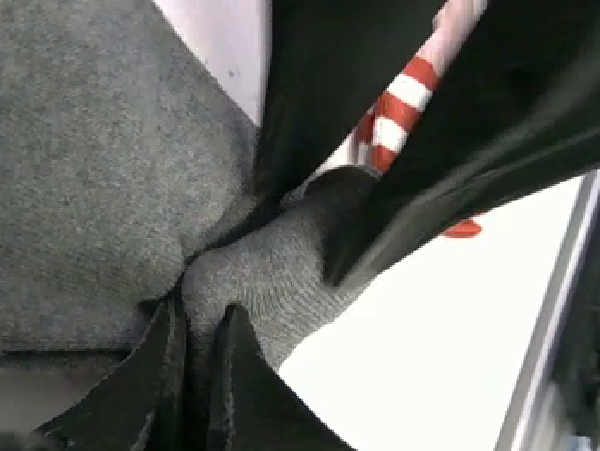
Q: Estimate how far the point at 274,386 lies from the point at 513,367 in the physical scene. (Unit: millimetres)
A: That's roughly 247 millimetres.
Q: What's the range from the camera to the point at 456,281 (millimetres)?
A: Somewhere near 276 millimetres.
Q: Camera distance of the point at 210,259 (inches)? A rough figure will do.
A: 6 inches.
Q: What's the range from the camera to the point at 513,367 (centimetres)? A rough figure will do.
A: That's 32 centimetres.
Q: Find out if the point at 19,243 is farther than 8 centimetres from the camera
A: yes
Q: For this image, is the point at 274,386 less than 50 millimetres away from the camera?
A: no
